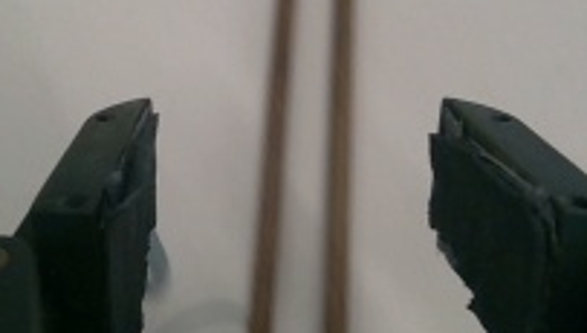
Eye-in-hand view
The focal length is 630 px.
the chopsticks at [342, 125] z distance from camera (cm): 18.5
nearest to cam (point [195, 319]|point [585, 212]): point [585, 212]
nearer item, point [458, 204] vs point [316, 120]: point [458, 204]
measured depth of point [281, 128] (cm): 18.4
